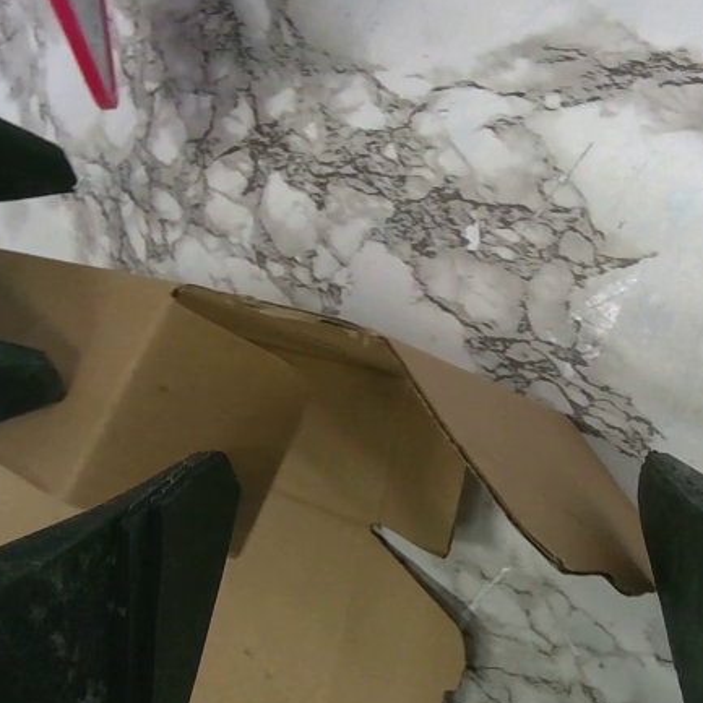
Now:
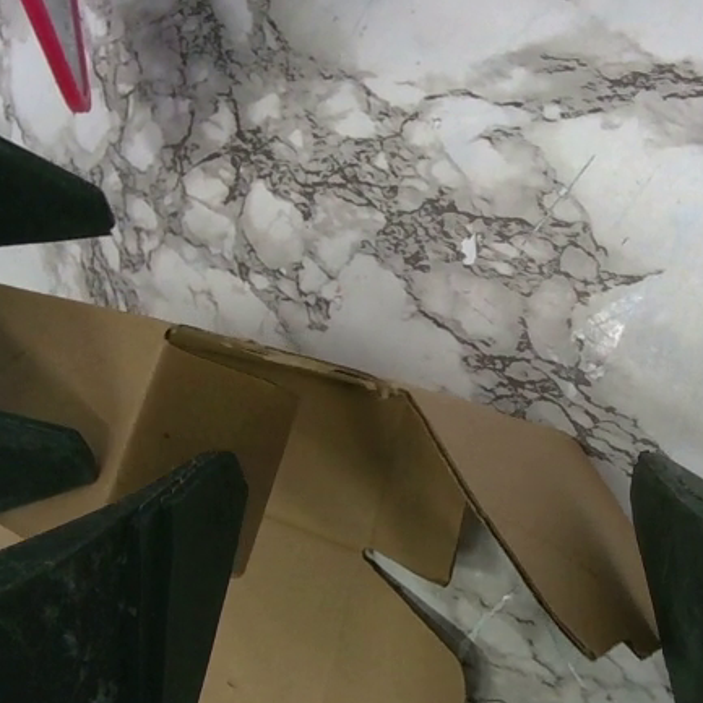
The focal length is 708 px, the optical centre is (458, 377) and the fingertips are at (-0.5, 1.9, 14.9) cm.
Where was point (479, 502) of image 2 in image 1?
[481, 469]
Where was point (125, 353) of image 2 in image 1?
[129, 308]
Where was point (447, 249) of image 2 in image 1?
[452, 235]
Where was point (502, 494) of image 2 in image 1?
[503, 464]
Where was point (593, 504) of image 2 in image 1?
[591, 479]
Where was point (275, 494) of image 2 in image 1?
[283, 470]
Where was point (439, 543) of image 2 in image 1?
[439, 517]
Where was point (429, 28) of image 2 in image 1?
[437, 22]
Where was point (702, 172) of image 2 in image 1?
[695, 157]
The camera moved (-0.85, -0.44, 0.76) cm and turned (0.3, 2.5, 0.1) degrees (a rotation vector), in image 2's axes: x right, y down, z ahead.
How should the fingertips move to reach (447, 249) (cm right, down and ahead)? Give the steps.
Match in image 1: (452, 235)
Lens distortion: small
With the camera's turn undone = (452, 235) rotated by (-0.3, -2.5, -0.1) degrees = (421, 239)
Shift in x = 421 − 447 = -26 px
Pixels from centre = 421 − 458 = -37 px
Depth = (focal length × move right − pixels from centre × move ahead) ÷ shift = (708 × (-0.85) − (-37) × 0.76) ÷ (-26) = (-601.8 − (-28.12)) ÷ (-26) = -573.68 ÷ (-26) = 22.1 cm
Right of the camera = (x − centre x) × depth ÷ focal length = (447 − 458) × 22.1 ÷ 708 = -0.3 cm
Down from the camera = (y − centre y) × depth ÷ focal length = (249 − 377) × 22.1 ÷ 708 = -4.0 cm
Offset = (right, down, depth) − fingertips = (-0.3, -4.0, 22.1) − (-0.5, 1.9, 14.9) = (0.2, -5.9, 7.2) cm
Between the fingers? no
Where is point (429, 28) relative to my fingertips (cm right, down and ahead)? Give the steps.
Match in image 1: (437, 22)
Lens distortion: small
With the camera's turn undone = (437, 22) rotated by (-0.3, -2.5, -0.1) degrees = (405, 26)
Shift in x = 405 − 429 = -24 px
Pixels from centre = 405 − 458 = -53 px
Depth = (focal length × move right − pixels from centre × move ahead) ÷ shift = (708 × (-0.85) − (-53) × 0.76) ÷ (-24) = (-601.8 − (-40.28)) ÷ (-24) = -561.52 ÷ (-24) = 23.4 cm
Right of the camera = (x − centre x) × depth ÷ focal length = (429 − 458) × 23.4 ÷ 708 = -1.0 cm
Down from the camera = (y − centre y) × depth ÷ focal length = (28 − 377) × 23.4 ÷ 708 = -11.5 cm
Offset = (right, down, depth) − fingertips = (-1.0, -11.5, 23.4) − (-0.5, 1.9, 14.9) = (-0.5, -13.4, 8.5) cm
Between the fingers? no
